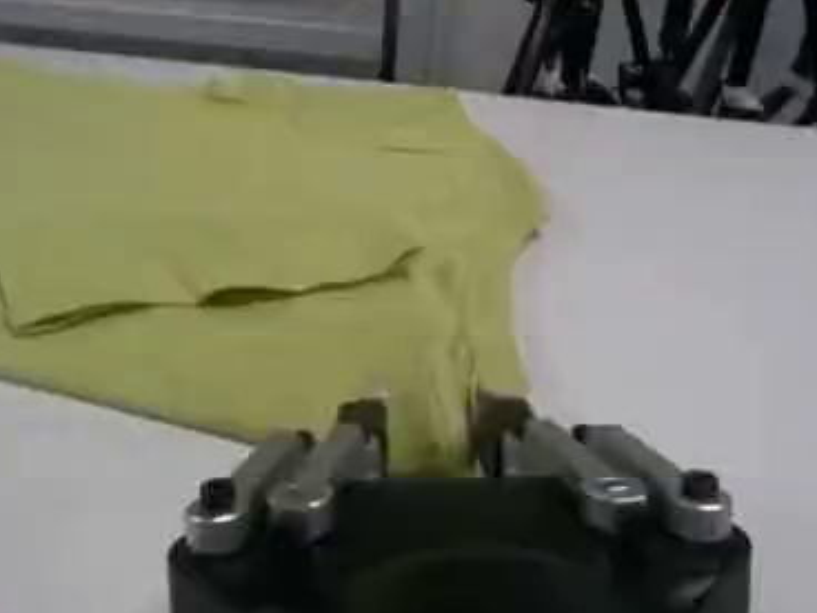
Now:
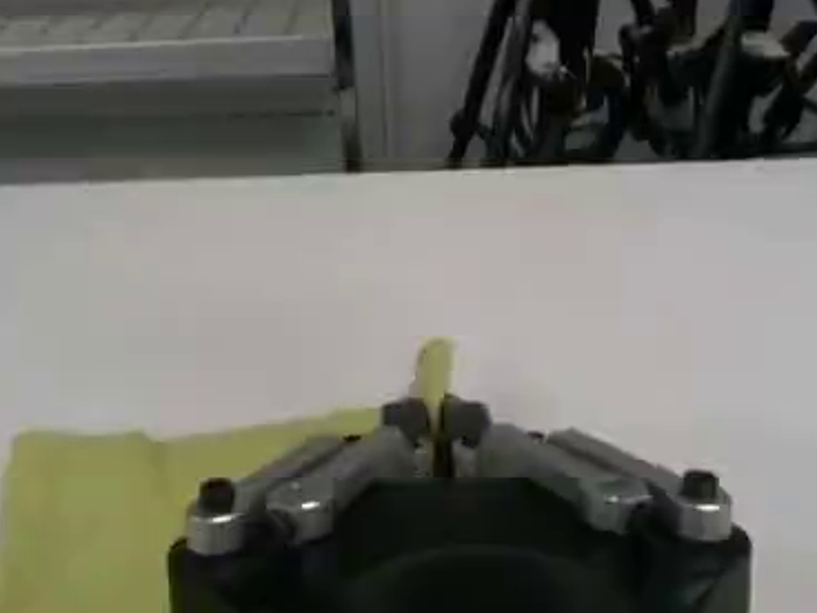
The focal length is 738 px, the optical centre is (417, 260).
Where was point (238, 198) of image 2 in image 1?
[287, 82]
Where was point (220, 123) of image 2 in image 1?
hidden
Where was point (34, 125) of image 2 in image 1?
hidden
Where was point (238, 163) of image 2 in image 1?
hidden
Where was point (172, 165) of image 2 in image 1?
hidden
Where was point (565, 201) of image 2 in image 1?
[487, 109]
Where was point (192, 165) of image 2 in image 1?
hidden
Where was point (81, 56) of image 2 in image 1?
[189, 22]
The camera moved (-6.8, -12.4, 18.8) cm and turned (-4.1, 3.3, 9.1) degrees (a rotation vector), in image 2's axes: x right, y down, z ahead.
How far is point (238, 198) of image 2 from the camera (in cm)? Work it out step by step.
Same point in image 1: (287, 82)
Lens distortion: small
With the camera's turn undone = (287, 82) rotated by (4.1, -3.3, -9.1) degrees = (208, 50)
Disparity in y = 50 - 198 = -148 px
Pixels from centre = 50 - 260 = -210 px
Depth = (focal length × move down - pixels from centre × move ahead) / disparity = (738 × (-12.4) - (-210) × 18.8) / (-148) = (-9151.2 - (-3948)) / (-148) = -5203.2 / (-148) = 35.2 cm
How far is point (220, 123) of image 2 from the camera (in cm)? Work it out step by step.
Same point in image 1: hidden, so can't triangulate
Depth ≈ 118.9 cm
